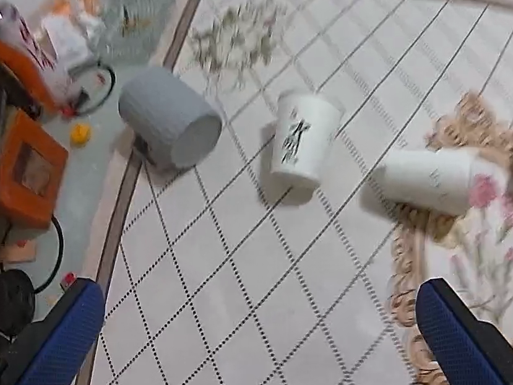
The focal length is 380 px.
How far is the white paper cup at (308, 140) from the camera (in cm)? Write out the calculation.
Real span ≈ 5.7 cm
Edge pixels: (275, 134), (330, 145)
Apparent span = √((330 − 275)² + (145 − 134)²) = 56 px
Depth = focal length × real span ÷ apparent span = 380 × 5.7 ÷ 56 = 38.7 cm
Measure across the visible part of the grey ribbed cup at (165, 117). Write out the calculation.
Real span ≈ 12.4 cm
Edge pixels: (129, 81), (204, 156)
Apparent span = √((204 − 129)² + (156 − 81)²) = 106 px
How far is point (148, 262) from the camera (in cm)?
40.1
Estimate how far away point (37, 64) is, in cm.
45.1
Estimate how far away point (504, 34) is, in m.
0.465
